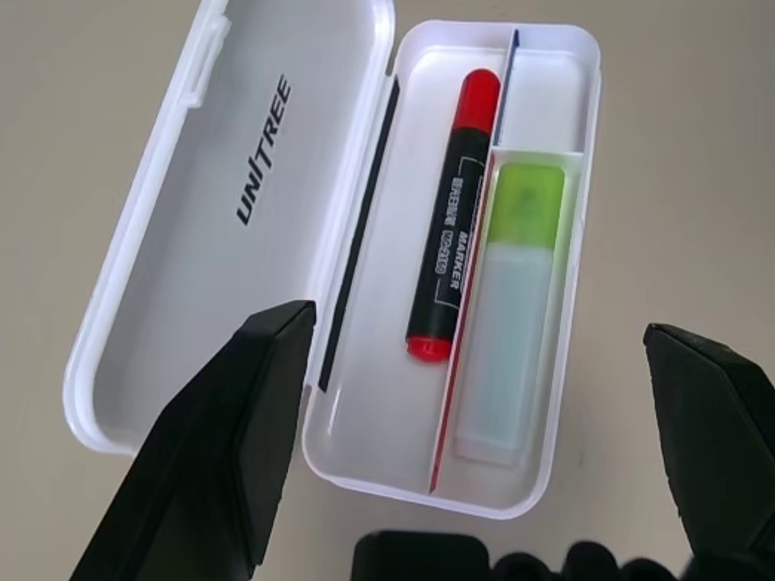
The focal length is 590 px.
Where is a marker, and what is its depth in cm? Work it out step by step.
Location: (438, 290)
Edge pixels: (434, 211), (474, 219)
Apparent span = √((474 − 434)² + (219 − 211)²) = 41 px
True span ≈ 1.6 cm
Depth = focal length × true span / apparent span = 590 × 1.6 / 41 = 23.0 cm
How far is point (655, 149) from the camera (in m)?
0.24
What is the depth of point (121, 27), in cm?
31.5
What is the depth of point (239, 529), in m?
0.09
